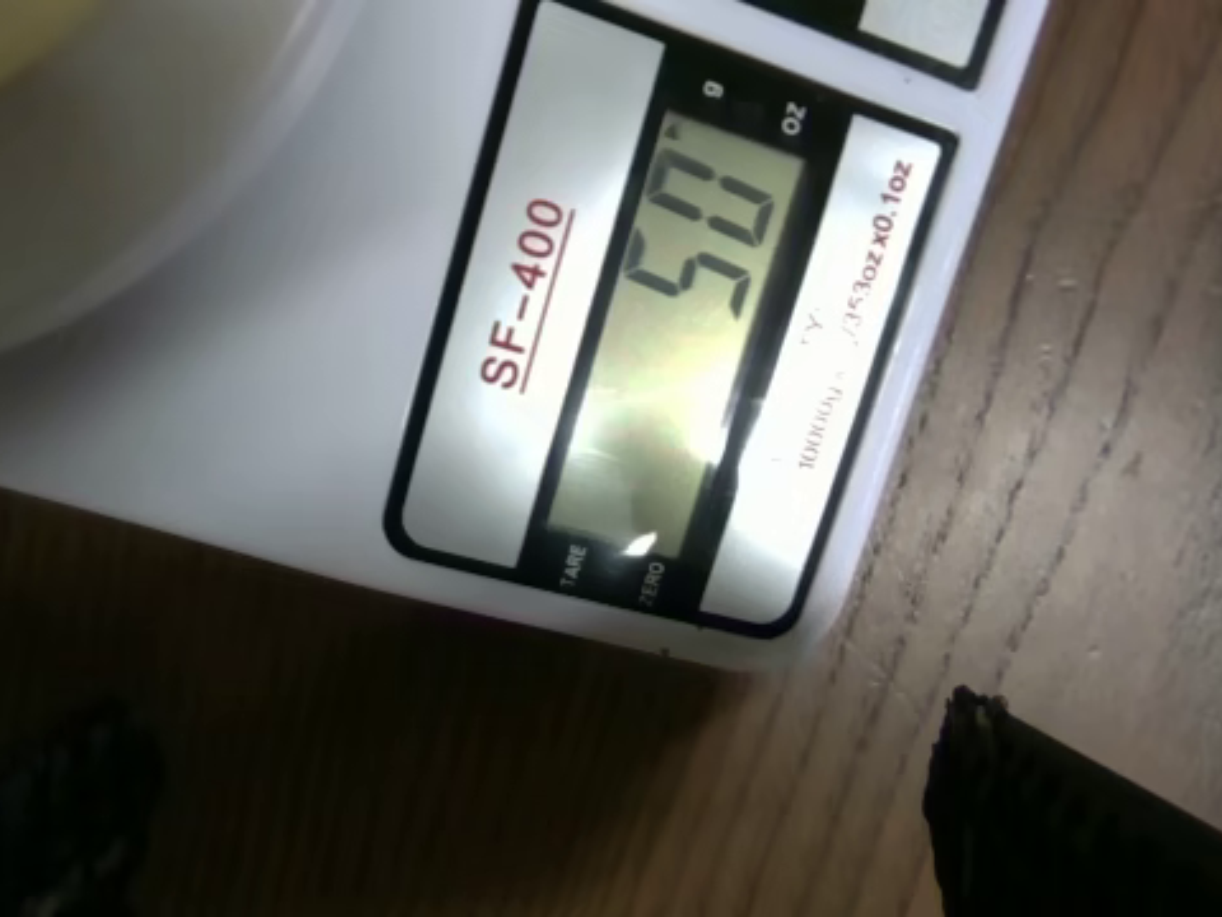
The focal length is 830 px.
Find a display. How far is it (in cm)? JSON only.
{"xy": [719, 187], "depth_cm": 10.0}
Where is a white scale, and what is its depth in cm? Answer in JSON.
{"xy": [505, 383], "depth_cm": 9.9}
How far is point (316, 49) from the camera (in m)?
0.09
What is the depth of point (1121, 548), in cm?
12.6
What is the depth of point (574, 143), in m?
0.10
